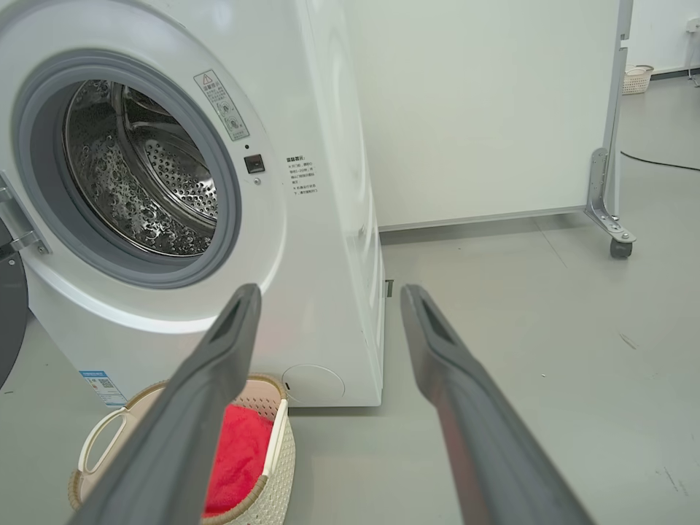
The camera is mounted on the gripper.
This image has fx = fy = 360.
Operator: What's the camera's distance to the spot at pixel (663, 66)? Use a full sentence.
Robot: The estimated depth of the spot at pixel (663, 66) from the camera is 262.8 centimetres.
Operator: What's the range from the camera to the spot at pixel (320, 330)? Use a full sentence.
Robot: The z-distance from the camera to the spot at pixel (320, 330) is 51.8 centimetres.
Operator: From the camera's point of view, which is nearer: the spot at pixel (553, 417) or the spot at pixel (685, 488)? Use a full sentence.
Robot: Of the spot at pixel (553, 417) and the spot at pixel (685, 488), the camera is closer to the spot at pixel (685, 488).
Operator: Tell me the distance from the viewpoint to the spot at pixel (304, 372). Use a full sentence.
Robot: The estimated depth of the spot at pixel (304, 372) from the camera is 56.7 centimetres.
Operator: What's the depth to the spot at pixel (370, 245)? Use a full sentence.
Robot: Seen from the camera, the spot at pixel (370, 245) lies at a depth of 69.3 centimetres.
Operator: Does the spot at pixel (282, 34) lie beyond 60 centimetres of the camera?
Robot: No
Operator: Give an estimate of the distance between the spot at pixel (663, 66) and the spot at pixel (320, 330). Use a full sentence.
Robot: The spot at pixel (320, 330) lies at a distance from the spot at pixel (663, 66) of about 335.2 centimetres.
